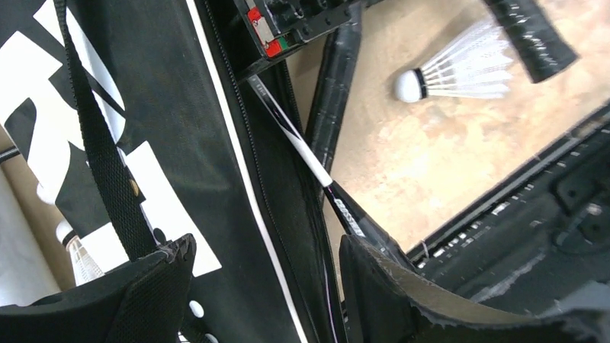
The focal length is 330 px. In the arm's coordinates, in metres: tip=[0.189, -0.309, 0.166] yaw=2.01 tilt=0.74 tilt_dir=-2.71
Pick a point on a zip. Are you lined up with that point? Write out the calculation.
Zip: pixel (231, 74)
Where the gripper would land if it went straight down: (275, 232)
Gap right in the image ≈ -0.020 m
Gap up in the image ≈ 0.075 m
Image right, in the arm's axes = (cos(yaw), sin(yaw)) = (cos(2.01), sin(2.01)) = (-0.425, 0.905)
Image up, in the arm's axes = (-sin(yaw), cos(yaw)) = (-0.905, -0.425)
Move = gap right × image right + gap up × image up = -0.020 × (-0.425, 0.905) + 0.075 × (-0.905, -0.425) = (-0.059, -0.050) m
New position = tip + move = (0.189, -0.309) + (-0.059, -0.050) = (0.130, -0.359) m
Length of the move = √((-0.059)² + (-0.050)²) = 0.077 m
Lined up (within 0.02 m)? 0.077 ≥ 0.02, so no
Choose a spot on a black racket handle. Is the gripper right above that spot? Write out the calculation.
Black racket handle: pixel (546, 53)
Where the gripper would land if it went straight down: (275, 232)
Gap right in the image ≈ 0.191 m
Gap up in the image ≈ 0.113 m
Image right, in the arm's axes = (cos(yaw), sin(yaw)) = (cos(2.01), sin(2.01)) = (-0.425, 0.905)
Image up, in the arm's axes = (-sin(yaw), cos(yaw)) = (-0.905, -0.425)
Move = gap right × image right + gap up × image up = 0.191 × (-0.425, 0.905) + 0.113 × (-0.905, -0.425) = (-0.183, 0.125) m
New position = tip + move = (0.189, -0.309) + (-0.183, 0.125) = (0.006, -0.184) m
Length of the move = √((-0.183)² + 0.125²) = 0.222 m
Lined up (within 0.02 m)? 0.222 ≥ 0.02, so no
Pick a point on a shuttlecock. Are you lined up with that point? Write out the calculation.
Shuttlecock: pixel (465, 72)
Where the gripper would land if it went straight down: (275, 232)
Gap right in the image ≈ 0.141 m
Gap up in the image ≈ 0.103 m
Image right, in the arm's axes = (cos(yaw), sin(yaw)) = (cos(2.01), sin(2.01)) = (-0.425, 0.905)
Image up, in the arm's axes = (-sin(yaw), cos(yaw)) = (-0.905, -0.425)
Move = gap right × image right + gap up × image up = 0.141 × (-0.425, 0.905) + 0.103 × (-0.905, -0.425) = (-0.153, 0.084) m
New position = tip + move = (0.189, -0.309) + (-0.153, 0.084) = (0.036, -0.225) m
Length of the move = √((-0.153)² + 0.084²) = 0.175 m
Lined up (within 0.02 m)? 0.175 ≥ 0.02, so no
